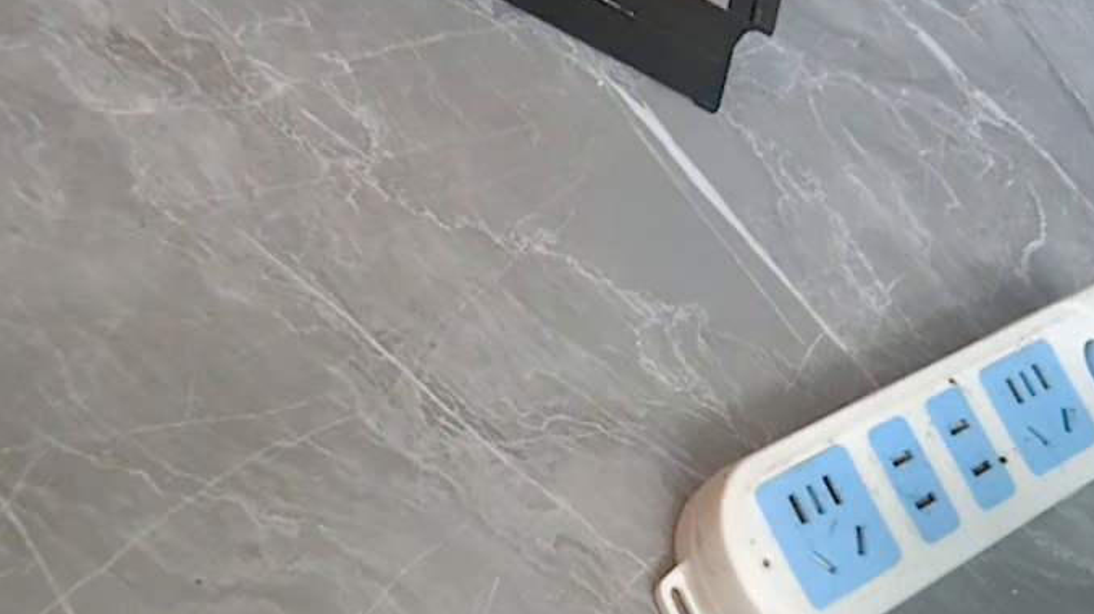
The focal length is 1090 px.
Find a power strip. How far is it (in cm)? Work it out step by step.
Location: (917, 475)
Edge pixels: (876, 393), (964, 562)
Apparent span = sqrt((964 - 876)^2 + (562 - 393)^2) = 191 px
Actual span: about 5.0 cm
Distance = focal length * actual span / apparent span = 1090 * 5.0 / 191 = 28.5 cm
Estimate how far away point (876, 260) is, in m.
0.361
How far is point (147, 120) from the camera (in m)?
0.283
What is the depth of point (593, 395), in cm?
30.5
